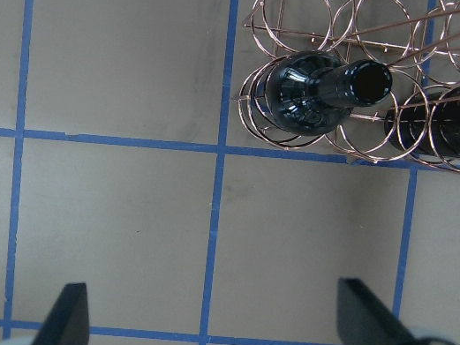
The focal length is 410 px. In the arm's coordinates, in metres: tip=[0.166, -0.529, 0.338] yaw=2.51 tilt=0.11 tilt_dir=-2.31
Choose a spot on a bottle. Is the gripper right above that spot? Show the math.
Bottle: at (312, 92)
Going straight down, the gripper lands at: (187, 185)
Offset right in the picture ~ 0.090 m
Offset up in the picture ~ 0.091 m
Picture right, in the arm's axes = (cos(yaw), sin(yaw)) = (cos(2.51), sin(2.51)) = (-0.807, 0.590)
Picture up, in the arm's axes = (-sin(yaw), cos(yaw)) = (-0.590, -0.807)
Move = offset right * picture right + offset up * picture up = 0.090 * (-0.807, 0.590) + 0.091 * (-0.590, -0.807) = (-0.126, -0.020) m
New position = tip + move = (0.166, -0.529) + (-0.126, -0.020) = (0.040, -0.549) m
Length of the move = sqrt((-0.126)**2 + (-0.020)**2) = 0.128 m
Lined up (within 0.02 m)? 0.128 >= 0.02, so no
